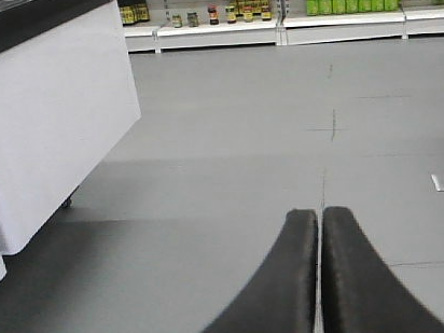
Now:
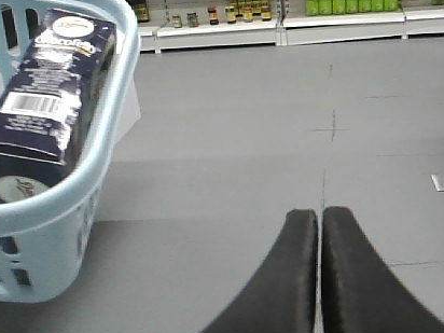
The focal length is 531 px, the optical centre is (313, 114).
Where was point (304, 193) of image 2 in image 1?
[303, 193]
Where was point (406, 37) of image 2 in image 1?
[406, 37]
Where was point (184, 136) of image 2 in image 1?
[184, 136]
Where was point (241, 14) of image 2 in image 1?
[242, 14]
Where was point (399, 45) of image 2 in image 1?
[399, 45]
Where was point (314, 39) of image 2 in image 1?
[314, 39]
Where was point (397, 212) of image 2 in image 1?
[396, 212]
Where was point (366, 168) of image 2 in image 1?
[366, 168]
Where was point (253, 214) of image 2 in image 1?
[253, 214]
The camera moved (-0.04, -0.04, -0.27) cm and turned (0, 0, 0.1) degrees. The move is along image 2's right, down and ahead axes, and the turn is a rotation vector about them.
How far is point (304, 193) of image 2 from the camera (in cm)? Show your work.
Same point in image 1: (303, 193)
Lens distortion: small
With the camera's turn undone = (303, 193) rotated by (0, 0, -0.1) degrees = (303, 193)
Shift in x = 303 - 304 = -1 px, too small to triangulate
Depth by eye ≈ 199.9 cm
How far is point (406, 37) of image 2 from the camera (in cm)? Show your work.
Same point in image 1: (406, 37)
Lens distortion: small
With the camera's turn undone = (406, 37) rotated by (0, 0, -0.1) degrees = (406, 37)
Shift in x = 406 - 406 = 0 px, too small to triangulate
Depth by eye ≈ 393.5 cm
